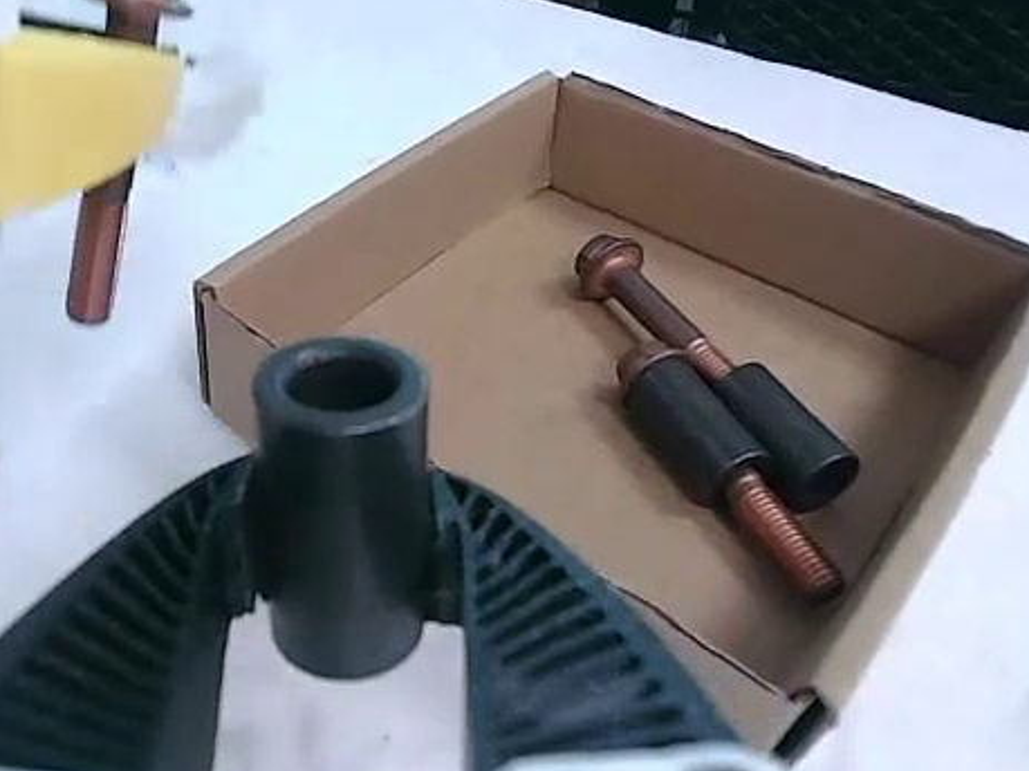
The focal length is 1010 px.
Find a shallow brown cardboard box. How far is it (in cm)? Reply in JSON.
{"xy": [902, 314], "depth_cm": 28.2}
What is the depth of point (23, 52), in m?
0.14
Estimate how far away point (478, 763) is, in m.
0.08
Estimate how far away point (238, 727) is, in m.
0.20
